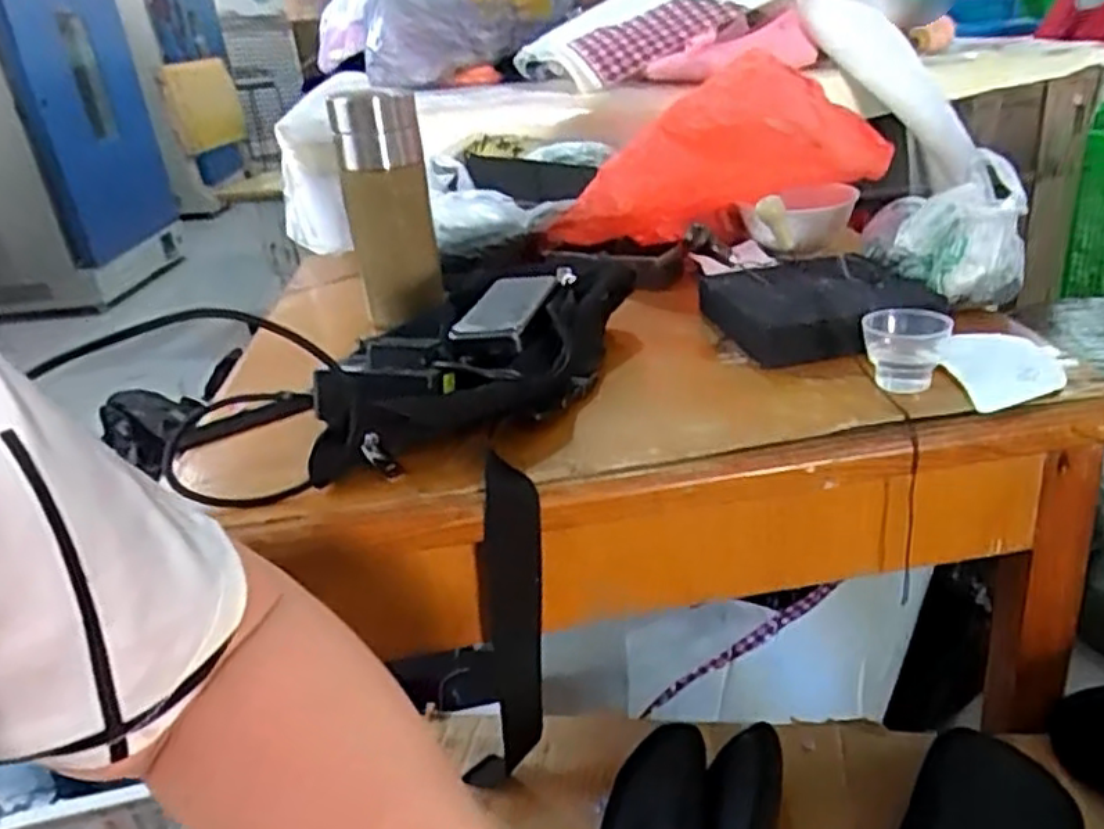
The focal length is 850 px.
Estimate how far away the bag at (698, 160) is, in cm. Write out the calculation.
Edge pixels: (547, 237), (880, 134)
True size ≈ 33.0 cm
Size in pixels = √((880 − 547)² + (237 − 134)²) = 349 px
Distance = focal length × true size / size in pixels = 850 × 33.0 / 349 = 80.4 cm
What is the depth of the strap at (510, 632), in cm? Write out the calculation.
Edge pixels: (506, 461), (508, 775)
True size ≈ 19.5 cm
Size in pixels = √((508 − 506)² + (775 − 461)²) = 314 px
Distance = focal length × true size / size in pixels = 850 × 19.5 / 314 = 52.8 cm
